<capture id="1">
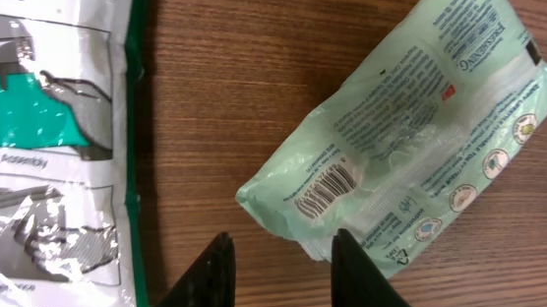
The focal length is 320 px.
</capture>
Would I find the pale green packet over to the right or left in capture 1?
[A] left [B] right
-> B
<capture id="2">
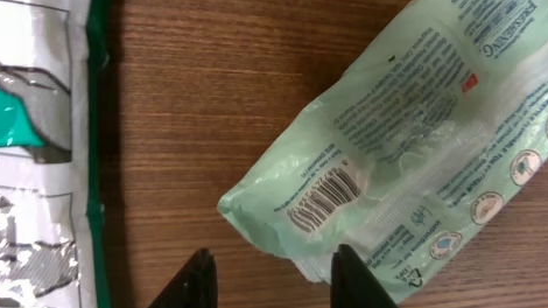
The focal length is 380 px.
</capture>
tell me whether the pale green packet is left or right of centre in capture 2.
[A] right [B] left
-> A
